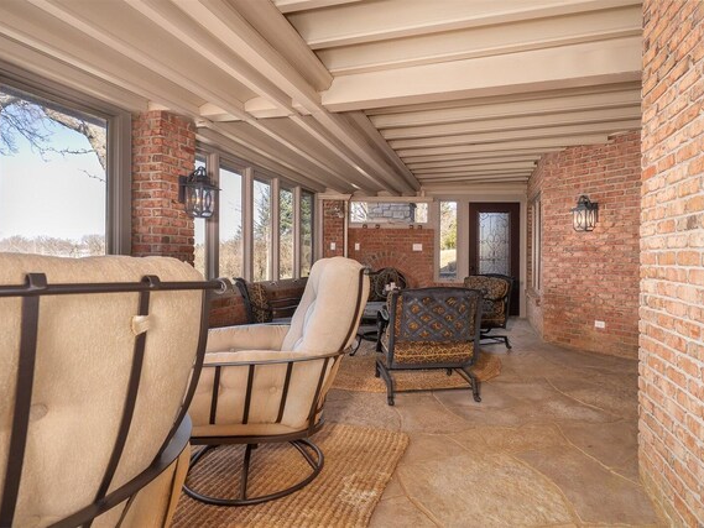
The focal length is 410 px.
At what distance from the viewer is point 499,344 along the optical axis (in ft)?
17.4

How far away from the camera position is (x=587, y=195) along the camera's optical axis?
15.6 ft

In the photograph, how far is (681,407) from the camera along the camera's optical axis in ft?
5.07

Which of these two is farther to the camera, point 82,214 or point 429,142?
point 429,142

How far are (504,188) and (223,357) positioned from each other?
271 inches

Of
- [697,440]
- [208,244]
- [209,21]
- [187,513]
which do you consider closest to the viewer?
[697,440]

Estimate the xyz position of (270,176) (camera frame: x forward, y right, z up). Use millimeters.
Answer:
(5996, -1186, 1284)

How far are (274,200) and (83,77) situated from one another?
3343 mm

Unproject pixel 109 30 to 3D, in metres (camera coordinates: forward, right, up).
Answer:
(2.32, -1.35, 1.31)

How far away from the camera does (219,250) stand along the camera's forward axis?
4777 mm

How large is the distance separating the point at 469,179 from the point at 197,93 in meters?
5.20

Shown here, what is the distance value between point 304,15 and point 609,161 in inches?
154

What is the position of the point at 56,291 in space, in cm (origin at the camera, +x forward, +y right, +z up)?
(63, -44, -4)

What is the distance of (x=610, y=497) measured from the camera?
1.87 meters

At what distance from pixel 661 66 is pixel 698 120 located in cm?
47

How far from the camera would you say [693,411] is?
1.45 metres

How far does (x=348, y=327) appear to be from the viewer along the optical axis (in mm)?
1933

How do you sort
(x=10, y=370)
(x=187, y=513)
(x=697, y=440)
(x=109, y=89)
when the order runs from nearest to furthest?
(x=10, y=370), (x=697, y=440), (x=187, y=513), (x=109, y=89)

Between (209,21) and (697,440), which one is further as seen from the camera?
(209,21)

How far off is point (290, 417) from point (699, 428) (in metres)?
1.59

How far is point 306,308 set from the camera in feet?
7.53

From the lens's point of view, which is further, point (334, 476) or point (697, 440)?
point (334, 476)

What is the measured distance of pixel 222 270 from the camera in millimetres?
4914
